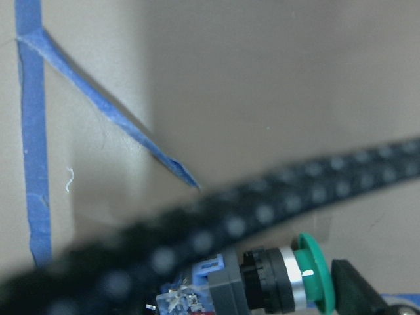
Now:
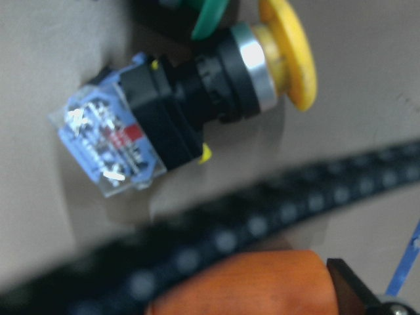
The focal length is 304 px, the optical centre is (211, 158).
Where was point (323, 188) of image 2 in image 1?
moved
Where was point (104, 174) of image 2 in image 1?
out of view
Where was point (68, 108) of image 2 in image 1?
moved
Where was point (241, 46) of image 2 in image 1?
moved
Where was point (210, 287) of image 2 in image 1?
out of view
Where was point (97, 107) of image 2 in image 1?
moved
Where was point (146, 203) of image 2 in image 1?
out of view
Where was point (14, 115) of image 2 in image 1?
out of view
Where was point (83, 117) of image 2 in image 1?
moved
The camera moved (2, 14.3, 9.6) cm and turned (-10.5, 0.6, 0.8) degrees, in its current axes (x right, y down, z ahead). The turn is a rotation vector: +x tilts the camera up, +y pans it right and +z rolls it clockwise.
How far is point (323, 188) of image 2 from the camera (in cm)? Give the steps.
In image 1: it moved, so can't triangulate
Estimated depth: about 14.7 cm
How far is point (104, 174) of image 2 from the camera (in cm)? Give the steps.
In image 1: out of view, so can't triangulate
Estimated depth: about 9.9 cm
